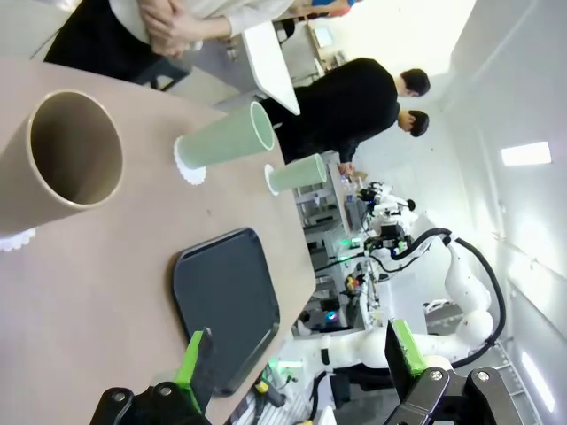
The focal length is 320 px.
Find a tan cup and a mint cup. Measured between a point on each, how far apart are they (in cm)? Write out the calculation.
Tan cup: at (62, 161), depth ≈ 23.0 cm
Mint cup: at (241, 135), depth ≈ 51.1 cm
Offset in the image plane ≈ 15.0 cm
Depth offset = 51.1 - 23.0 = 28.1 cm
Total distance = √(offset in the image plane² + depth offset²) = √(15.0² + 28.1²) = 31.9 cm
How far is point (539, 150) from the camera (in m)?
2.171
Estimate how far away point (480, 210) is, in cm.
392.6
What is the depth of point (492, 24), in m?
2.291
